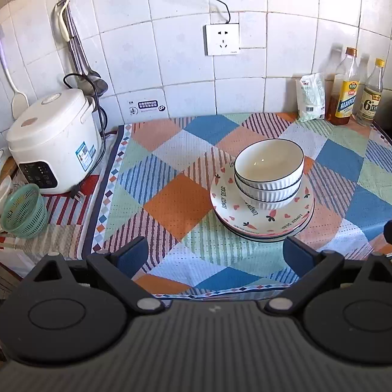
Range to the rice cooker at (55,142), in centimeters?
It's about 43 cm away.
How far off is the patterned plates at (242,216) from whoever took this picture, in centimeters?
Somewhere near 41 cm.
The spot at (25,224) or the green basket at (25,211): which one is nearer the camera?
Pretty sure it's the spot at (25,224).
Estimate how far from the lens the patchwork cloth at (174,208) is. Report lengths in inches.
About 19 in.
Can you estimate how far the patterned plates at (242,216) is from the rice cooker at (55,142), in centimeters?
Around 43 cm, point to point.
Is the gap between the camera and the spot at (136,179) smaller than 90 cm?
Yes.
